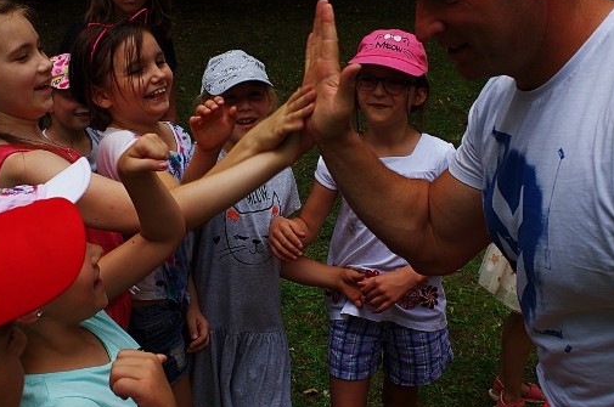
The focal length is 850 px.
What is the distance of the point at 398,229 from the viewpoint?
2573mm

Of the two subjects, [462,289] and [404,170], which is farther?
[462,289]

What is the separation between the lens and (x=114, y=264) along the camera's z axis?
2.56 m

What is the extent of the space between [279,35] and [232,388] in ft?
33.4

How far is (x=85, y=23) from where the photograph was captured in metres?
4.42

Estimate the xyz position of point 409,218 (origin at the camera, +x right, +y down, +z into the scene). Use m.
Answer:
(0.31, 0.04, 2.58)

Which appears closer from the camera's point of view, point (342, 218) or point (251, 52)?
point (342, 218)

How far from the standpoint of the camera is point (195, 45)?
12.1 metres

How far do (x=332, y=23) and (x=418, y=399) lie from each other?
2.65 metres

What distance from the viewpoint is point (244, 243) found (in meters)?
3.41

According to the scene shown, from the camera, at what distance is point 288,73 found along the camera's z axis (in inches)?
424

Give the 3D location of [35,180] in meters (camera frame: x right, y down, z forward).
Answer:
(-0.85, -0.07, 2.67)

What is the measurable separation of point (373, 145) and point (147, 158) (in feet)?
5.01

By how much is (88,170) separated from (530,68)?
1144 millimetres

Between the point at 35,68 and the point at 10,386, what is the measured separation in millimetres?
1572

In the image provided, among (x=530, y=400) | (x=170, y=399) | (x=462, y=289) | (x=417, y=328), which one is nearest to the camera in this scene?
(x=170, y=399)

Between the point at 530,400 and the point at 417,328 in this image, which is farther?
the point at 530,400

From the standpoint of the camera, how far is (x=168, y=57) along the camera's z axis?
16.2ft

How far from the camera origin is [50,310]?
2272mm

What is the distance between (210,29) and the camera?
1334cm

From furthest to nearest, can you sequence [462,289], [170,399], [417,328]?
[462,289]
[417,328]
[170,399]

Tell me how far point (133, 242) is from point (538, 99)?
126cm

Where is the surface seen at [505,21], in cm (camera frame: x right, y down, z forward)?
(47, -43, 197)
